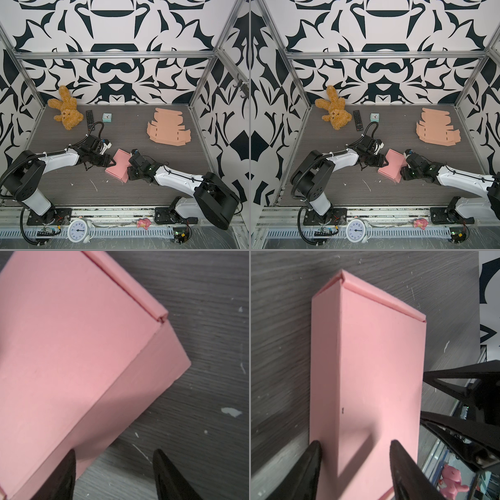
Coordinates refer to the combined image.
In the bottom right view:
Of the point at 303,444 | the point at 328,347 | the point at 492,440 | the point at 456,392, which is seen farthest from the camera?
the point at 456,392

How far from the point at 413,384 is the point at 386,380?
0.042 meters

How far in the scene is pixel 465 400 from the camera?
21.1 centimetres

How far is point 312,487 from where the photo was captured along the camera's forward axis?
7.7 cm

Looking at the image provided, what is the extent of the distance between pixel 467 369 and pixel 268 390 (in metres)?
0.202

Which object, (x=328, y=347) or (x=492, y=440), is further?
(x=492, y=440)

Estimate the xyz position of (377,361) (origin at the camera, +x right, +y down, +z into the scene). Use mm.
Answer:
(1, -9, 96)

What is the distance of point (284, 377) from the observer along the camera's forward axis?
0.091 m

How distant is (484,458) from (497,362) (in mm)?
96

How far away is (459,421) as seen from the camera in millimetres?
147

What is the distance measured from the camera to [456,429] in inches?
5.69

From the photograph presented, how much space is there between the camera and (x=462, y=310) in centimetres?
36.2

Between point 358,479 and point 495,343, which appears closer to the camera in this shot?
point 358,479

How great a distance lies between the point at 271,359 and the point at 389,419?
0.095 meters

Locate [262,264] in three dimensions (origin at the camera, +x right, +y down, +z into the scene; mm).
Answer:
(-70, -64, 74)

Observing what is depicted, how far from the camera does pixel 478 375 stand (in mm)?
178

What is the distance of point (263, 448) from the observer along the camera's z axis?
8.6cm
